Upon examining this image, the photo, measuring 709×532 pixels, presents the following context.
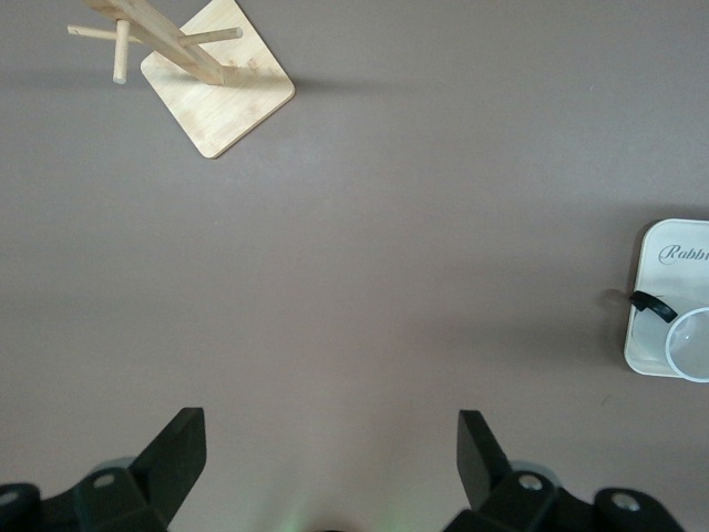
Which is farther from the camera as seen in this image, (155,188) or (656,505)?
(155,188)

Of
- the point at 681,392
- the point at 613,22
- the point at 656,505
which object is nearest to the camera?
the point at 656,505

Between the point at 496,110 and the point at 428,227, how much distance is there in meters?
0.181

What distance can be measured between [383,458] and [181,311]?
38.3cm

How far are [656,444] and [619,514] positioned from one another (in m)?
0.691

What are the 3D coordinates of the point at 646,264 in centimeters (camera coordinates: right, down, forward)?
(39.8, -0.9, 58.7)

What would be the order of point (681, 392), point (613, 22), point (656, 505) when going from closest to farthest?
point (656, 505) → point (613, 22) → point (681, 392)

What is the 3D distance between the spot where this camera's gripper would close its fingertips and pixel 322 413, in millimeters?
519

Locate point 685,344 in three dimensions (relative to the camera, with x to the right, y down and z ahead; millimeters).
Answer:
(447, 100, 581)

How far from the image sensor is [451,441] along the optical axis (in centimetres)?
64.9

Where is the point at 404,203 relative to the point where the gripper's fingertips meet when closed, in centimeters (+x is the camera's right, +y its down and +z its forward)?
(7.6, -15.6, 43.7)

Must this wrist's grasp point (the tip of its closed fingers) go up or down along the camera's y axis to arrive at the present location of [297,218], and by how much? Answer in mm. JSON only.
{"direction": "up", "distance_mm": 136}

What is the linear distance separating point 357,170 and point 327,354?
27.2 cm

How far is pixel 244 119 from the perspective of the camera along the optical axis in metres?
0.594

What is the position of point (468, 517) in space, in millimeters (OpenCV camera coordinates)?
(22, 50, 87)

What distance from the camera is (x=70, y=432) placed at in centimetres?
69.2

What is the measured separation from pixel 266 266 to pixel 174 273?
0.463 ft

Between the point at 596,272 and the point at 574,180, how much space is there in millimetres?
132

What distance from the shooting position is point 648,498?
0.095 metres

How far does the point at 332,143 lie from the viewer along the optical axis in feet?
1.956

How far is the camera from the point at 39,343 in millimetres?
672

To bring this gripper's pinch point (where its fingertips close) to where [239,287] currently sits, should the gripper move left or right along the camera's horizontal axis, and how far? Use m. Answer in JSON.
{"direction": "left", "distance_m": 0.165}

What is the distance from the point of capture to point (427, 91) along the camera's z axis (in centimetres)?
57.7

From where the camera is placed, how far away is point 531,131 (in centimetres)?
57.6

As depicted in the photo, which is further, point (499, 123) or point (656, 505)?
point (499, 123)

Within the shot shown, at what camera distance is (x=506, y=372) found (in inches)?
24.69

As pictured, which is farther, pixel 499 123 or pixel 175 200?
pixel 175 200
